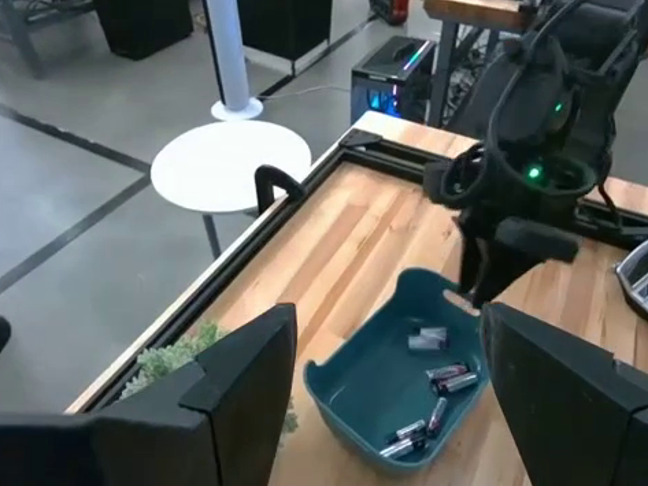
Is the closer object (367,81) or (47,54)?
(367,81)

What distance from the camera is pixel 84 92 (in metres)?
3.02

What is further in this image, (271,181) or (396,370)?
(271,181)

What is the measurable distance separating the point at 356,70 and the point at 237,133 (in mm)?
864

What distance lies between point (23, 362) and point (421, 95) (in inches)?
74.70

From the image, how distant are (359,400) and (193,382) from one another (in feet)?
1.48

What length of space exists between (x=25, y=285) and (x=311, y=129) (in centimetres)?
164.0

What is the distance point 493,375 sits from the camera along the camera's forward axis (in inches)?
3.80

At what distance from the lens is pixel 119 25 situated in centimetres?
323.9

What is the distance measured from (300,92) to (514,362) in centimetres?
314.9

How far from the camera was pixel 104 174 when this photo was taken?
2.36 meters

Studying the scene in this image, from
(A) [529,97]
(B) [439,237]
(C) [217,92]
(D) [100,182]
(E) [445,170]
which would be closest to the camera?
(A) [529,97]

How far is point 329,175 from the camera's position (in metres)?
0.78

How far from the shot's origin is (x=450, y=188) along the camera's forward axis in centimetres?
37.0

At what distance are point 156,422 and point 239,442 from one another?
0.078ft

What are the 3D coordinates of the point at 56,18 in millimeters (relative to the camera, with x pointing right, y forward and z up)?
(-1885, 3272, 1592)

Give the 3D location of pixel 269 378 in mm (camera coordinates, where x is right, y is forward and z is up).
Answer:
(-10, 82, -25)

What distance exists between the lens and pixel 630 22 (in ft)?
1.05

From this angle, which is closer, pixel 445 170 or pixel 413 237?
pixel 445 170

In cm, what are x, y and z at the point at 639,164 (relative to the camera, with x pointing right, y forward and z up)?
(174.9, 232.9, 43.5)

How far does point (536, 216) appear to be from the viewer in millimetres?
330

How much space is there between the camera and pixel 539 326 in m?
0.09

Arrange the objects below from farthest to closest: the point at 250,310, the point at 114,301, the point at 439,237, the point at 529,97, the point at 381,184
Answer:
the point at 114,301
the point at 381,184
the point at 439,237
the point at 250,310
the point at 529,97
